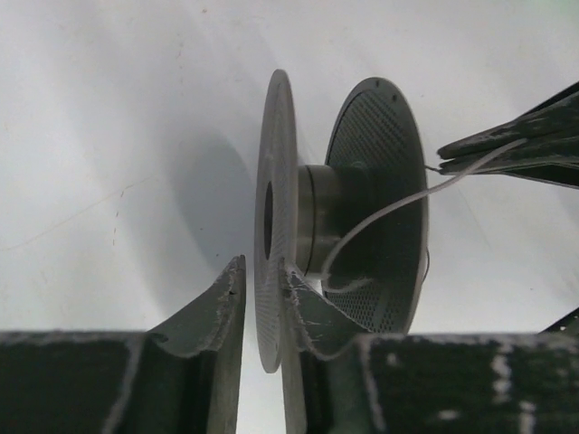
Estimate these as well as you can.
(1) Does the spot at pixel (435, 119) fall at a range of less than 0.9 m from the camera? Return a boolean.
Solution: True
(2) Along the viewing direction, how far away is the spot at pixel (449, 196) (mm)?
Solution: 414
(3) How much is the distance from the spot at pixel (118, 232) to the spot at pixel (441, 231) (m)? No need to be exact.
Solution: 0.32
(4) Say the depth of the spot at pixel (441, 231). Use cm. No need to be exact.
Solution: 40
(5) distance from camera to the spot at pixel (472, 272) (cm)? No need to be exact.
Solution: 40
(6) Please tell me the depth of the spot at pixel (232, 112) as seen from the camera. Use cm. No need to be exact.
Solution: 39
